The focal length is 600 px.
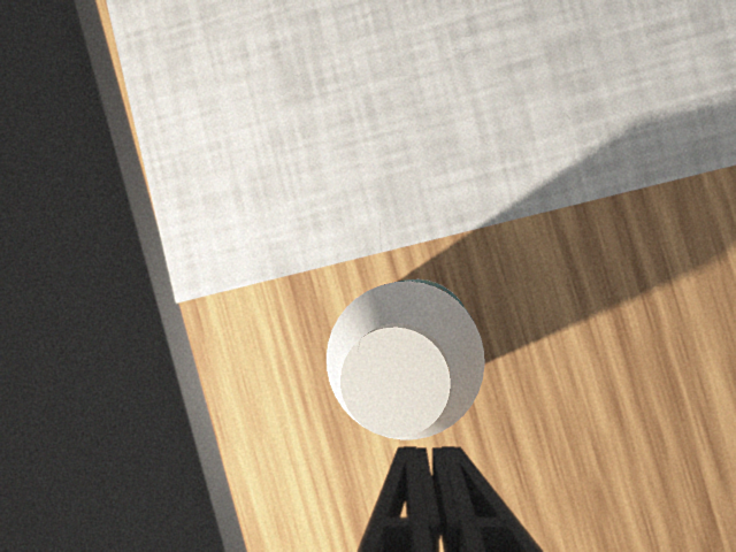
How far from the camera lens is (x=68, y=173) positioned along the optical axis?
837 millimetres

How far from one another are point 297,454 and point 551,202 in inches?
6.94

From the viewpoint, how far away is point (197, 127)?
0.31 m

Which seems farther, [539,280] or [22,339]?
[22,339]

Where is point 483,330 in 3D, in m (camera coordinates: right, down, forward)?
(0.056, 0.026, 0.291)

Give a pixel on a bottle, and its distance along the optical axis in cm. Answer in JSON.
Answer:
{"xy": [405, 359], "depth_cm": 16.3}

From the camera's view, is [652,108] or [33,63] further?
[33,63]

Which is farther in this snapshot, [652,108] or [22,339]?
[22,339]

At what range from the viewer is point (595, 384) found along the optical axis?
0.28 meters

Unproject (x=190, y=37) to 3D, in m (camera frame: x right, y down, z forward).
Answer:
(-0.091, -0.123, 0.309)

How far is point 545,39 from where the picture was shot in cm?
28.6

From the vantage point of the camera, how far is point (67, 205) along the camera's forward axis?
0.81 meters

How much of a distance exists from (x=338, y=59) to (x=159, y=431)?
72.9cm

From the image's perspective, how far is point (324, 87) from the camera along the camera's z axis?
0.30 metres

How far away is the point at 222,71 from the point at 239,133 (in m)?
0.03

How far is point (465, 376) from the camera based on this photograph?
0.618 ft

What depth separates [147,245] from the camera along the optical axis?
98.4 centimetres

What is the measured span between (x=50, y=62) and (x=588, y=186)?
0.86 metres
